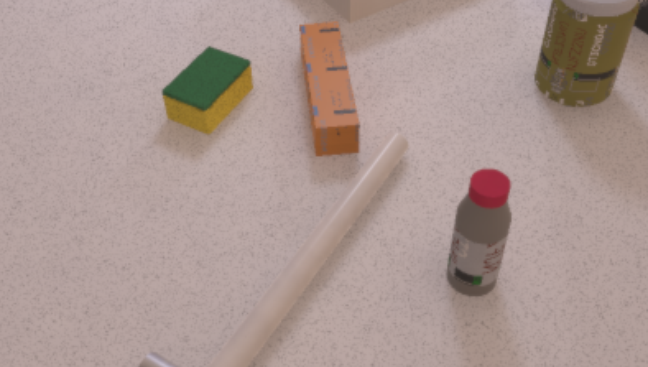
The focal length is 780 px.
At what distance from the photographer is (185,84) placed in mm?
814

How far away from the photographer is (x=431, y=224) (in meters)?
0.73

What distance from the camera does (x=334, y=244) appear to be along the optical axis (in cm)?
70.0

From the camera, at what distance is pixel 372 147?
2.640 feet

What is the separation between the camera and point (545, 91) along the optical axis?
0.84 m

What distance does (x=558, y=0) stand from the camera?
78.1 centimetres

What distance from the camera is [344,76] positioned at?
821mm

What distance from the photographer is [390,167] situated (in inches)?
29.98
